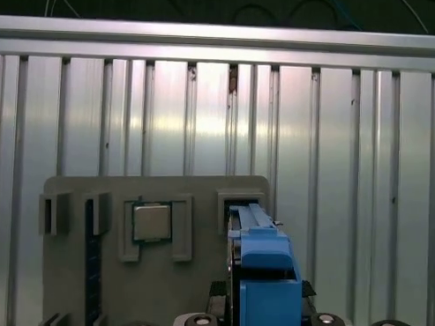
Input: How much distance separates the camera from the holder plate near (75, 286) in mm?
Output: 322 mm
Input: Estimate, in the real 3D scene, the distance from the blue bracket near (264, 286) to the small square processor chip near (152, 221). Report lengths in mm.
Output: 213 mm
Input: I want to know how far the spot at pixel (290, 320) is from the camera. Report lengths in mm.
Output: 115 mm
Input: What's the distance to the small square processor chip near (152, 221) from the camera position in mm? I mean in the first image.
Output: 316 mm
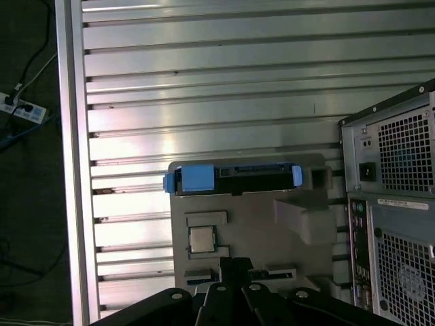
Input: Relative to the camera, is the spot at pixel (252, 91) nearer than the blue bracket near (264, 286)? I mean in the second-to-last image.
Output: no
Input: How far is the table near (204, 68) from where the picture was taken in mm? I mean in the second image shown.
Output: 387 mm
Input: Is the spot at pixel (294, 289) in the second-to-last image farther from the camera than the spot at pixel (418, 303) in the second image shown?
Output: no
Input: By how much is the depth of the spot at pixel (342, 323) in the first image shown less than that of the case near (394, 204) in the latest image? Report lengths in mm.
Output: 165 mm
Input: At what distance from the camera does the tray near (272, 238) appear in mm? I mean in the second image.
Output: 368 mm
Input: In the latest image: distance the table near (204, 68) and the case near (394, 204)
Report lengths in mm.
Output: 292 mm
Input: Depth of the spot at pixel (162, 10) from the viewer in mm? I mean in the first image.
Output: 1174 mm
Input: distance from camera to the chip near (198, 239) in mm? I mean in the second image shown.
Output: 357 mm
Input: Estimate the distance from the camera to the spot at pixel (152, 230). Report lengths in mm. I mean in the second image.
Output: 375 mm
